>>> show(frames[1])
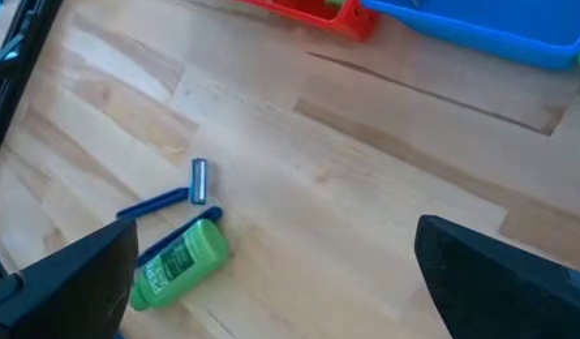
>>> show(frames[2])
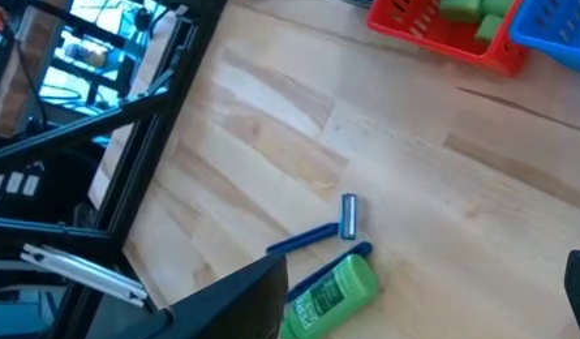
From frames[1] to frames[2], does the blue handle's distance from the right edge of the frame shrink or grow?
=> shrink
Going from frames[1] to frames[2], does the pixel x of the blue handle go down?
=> no
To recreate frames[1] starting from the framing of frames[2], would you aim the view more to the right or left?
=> right
